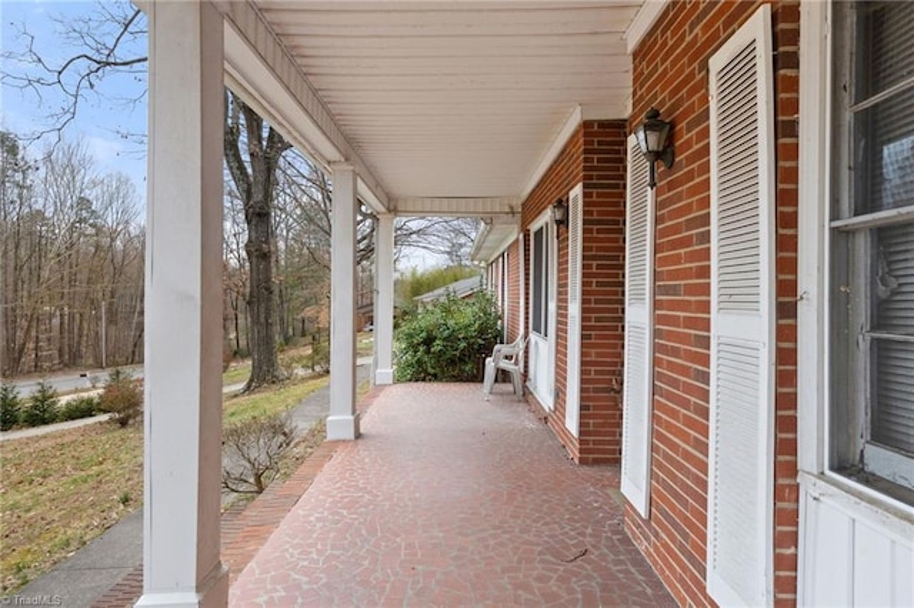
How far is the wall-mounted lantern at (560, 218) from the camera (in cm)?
469.5
